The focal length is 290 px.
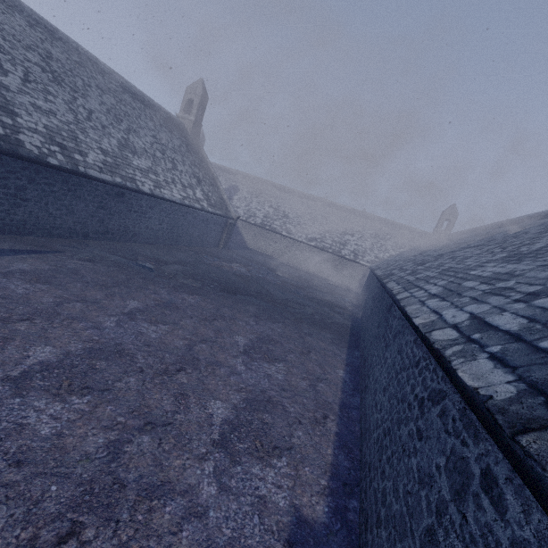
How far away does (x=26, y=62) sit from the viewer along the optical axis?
11.9 m

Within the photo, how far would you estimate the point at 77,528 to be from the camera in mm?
2947

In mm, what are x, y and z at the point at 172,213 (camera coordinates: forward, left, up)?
(18127, 6389, 3812)

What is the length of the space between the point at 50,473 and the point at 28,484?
207mm

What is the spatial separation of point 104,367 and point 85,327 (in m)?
1.56

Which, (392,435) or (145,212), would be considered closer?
(392,435)

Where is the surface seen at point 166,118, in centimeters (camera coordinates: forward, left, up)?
(2213, 827, 1199)

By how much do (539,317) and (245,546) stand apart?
13.7 feet

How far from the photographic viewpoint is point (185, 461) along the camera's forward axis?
13.4 feet

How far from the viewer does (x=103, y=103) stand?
1544 centimetres

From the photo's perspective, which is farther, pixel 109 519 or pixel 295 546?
pixel 295 546

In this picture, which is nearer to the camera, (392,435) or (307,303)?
(392,435)

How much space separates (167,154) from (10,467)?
770 inches

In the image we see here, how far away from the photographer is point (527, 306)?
11.3ft

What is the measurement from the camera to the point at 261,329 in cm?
1003

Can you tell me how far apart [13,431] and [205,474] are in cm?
251

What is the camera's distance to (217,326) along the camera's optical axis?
9017 millimetres

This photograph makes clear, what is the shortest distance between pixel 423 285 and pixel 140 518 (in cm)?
740

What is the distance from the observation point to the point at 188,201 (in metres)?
19.2

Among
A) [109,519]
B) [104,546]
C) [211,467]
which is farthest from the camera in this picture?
[211,467]

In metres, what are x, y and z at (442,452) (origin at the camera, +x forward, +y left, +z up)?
(2.70, -1.61, -1.70)

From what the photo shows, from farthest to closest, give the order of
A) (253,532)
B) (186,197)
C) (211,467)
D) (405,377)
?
(186,197) → (405,377) → (211,467) → (253,532)

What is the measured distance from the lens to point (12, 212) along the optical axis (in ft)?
33.7
